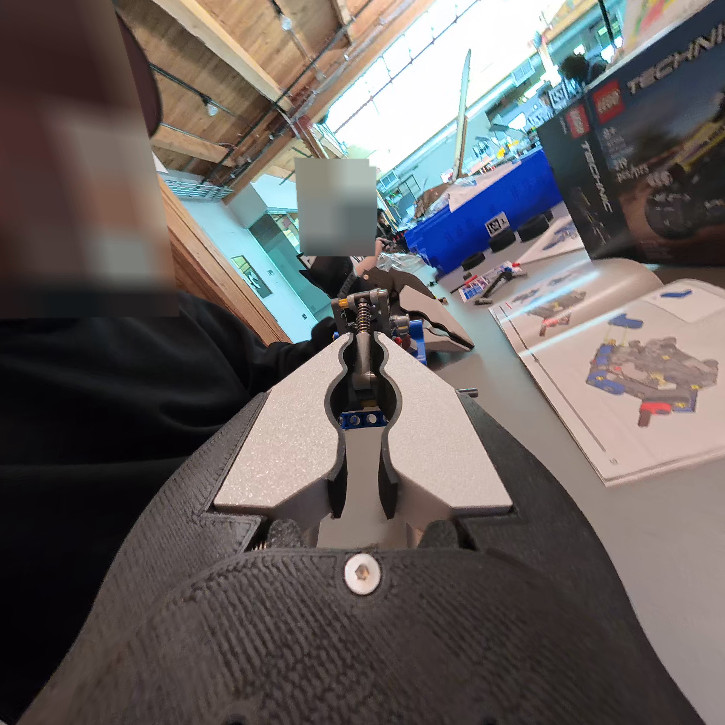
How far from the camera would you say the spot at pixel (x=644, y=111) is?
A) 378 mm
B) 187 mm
B
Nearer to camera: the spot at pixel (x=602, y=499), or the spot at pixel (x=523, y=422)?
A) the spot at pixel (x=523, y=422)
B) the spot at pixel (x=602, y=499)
B
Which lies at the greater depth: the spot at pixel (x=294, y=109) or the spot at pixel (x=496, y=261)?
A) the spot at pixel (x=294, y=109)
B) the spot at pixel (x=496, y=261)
A
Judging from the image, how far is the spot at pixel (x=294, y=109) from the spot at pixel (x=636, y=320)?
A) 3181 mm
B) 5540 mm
B
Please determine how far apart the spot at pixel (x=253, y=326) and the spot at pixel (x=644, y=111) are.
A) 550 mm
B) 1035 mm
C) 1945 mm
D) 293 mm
B
